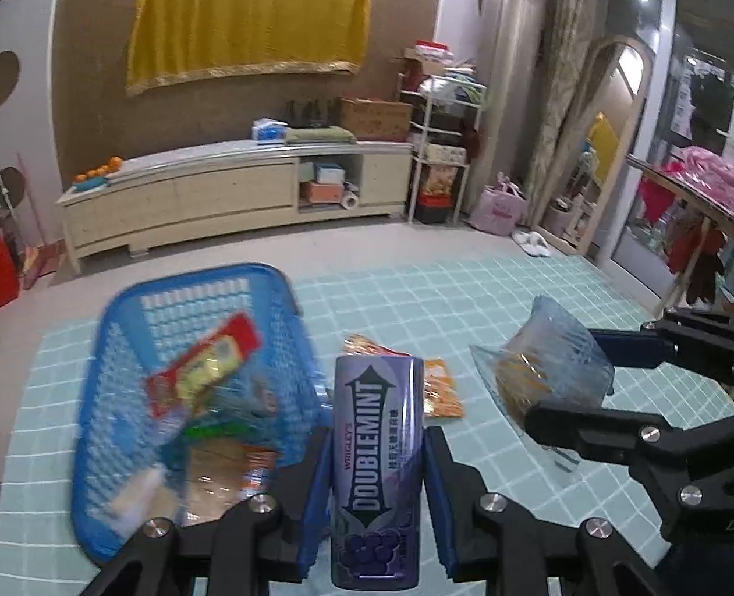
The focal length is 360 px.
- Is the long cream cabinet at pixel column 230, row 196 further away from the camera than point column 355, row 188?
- No.
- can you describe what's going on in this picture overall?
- a black gripper is holding a container upright between its jaws, and a second gripper on the right has a clear plastic package. below them is a basket with some packaged items in it, set on a checked surface. behind that there's a room with a low cabinet, a white shelf rack and a tall mirror.
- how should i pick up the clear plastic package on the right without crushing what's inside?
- gently, with a light grip
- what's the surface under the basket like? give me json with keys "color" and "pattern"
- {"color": "pale green", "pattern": "white grid lines"}
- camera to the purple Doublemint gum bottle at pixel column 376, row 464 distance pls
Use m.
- 0.1 m.
